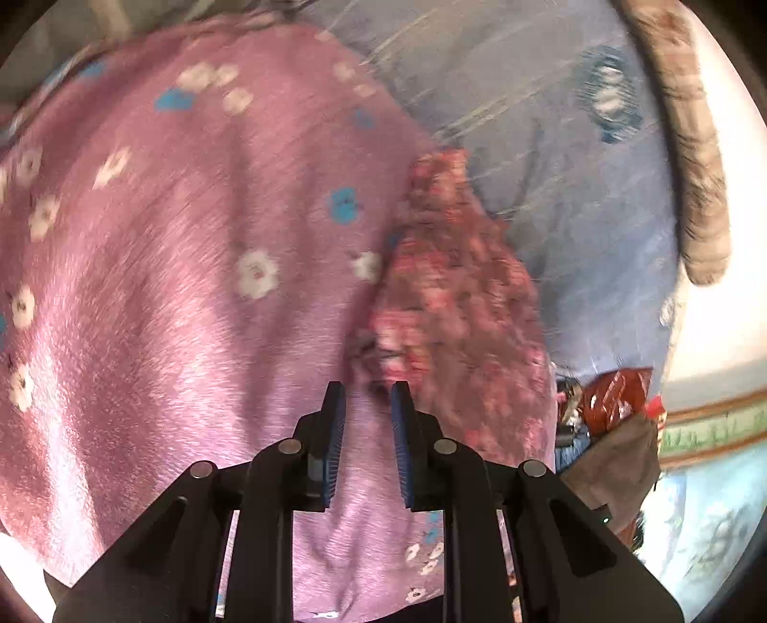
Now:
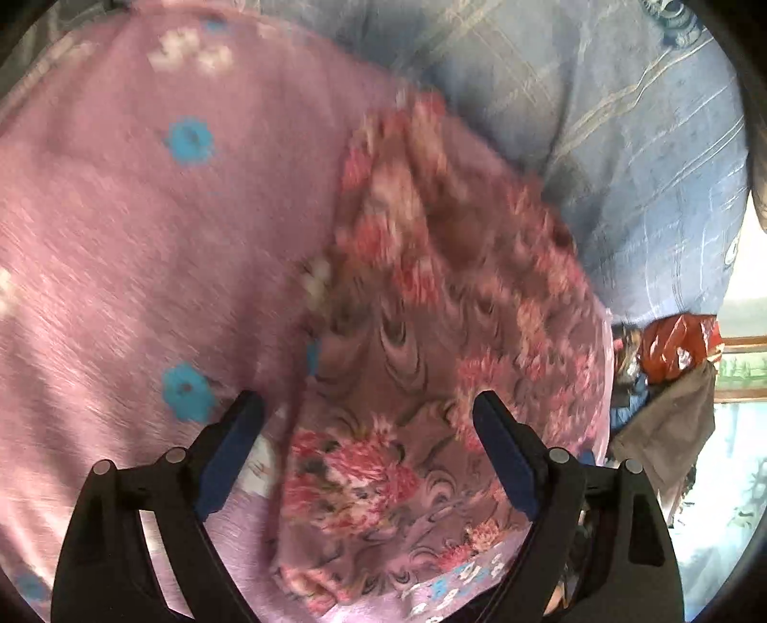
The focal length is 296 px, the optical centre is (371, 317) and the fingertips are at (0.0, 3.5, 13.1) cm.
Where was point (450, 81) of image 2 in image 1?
[466, 150]
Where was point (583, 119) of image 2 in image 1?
[538, 190]
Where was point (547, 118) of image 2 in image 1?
[514, 187]
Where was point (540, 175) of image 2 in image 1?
[506, 225]
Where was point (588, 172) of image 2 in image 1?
[539, 228]
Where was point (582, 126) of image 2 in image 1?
[537, 195]
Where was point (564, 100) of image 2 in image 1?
[528, 176]
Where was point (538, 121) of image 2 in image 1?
[509, 188]
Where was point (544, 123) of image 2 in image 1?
[512, 190]
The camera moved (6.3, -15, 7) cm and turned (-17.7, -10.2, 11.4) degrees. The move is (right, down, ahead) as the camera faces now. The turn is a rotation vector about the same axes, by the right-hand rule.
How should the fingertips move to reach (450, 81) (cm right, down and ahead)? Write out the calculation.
In image 1: (466, 150)
Lens distortion: large, but it has little effect on this depth
With the camera's turn undone = (466, 150) rotated by (17.7, 10.2, -11.4) degrees = (507, -56)
Shift in y = -56 - 81 = -137 px
Pixels from centre = -56 - 317 = -373 px
Depth = (focal length · move down - pixels from centre · move ahead) / shift = (296 · (-15) - (-373) · 7) / (-137) = (-4440 - (-2611)) / (-137) = -1829 / (-137) = 13.4 cm
Right of the camera ≈ 4.9 cm
Down from the camera ≈ -14.6 cm
Offset = (right, down, depth) - fingertips = (4.9, -14.6, 13.4) - (0.0, 3.5, 13.1) = (4.9, -18.1, 0.3) cm
If I closed now, would that point be between the fingertips? no
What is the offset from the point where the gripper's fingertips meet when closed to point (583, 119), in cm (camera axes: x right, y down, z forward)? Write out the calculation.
In image 1: (538, 190)
Lens distortion: large, but it has little effect on this depth
With the camera's turn undone = (538, 190) rotated by (17.7, 10.2, -11.4) degrees = (621, -26)
Shift in y = -26 - 119 = -145 px
Pixels from centre = -26 - 317 = -343 px
Depth = (focal length · move down - pixels from centre · move ahead) / shift = (296 · (-15) - (-343) · 7) / (-145) = (-4440 - (-2401)) / (-145) = -2039 / (-145) = 14.1 cm
Right of the camera ≈ 16.1 cm
Down from the camera ≈ -15.1 cm
Offset = (right, down, depth) - fingertips = (16.1, -15.1, 14.1) - (0.0, 3.5, 13.1) = (16.1, -18.6, 1.0) cm
If I closed now, would that point be between the fingertips? no
